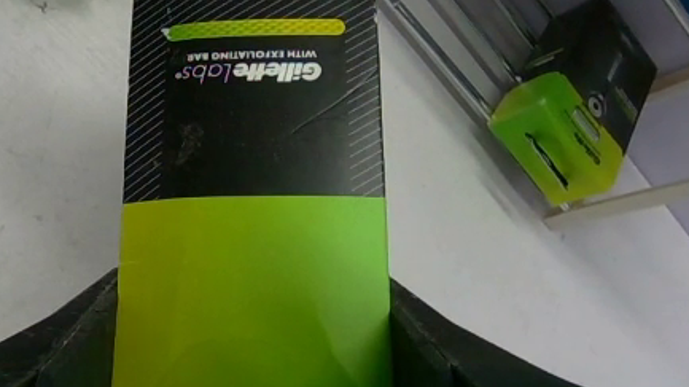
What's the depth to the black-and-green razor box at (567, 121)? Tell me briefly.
The camera is 49.8 centimetres from the black-and-green razor box at (567, 121).

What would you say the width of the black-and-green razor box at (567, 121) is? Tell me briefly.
Best guess: 10.6 centimetres.

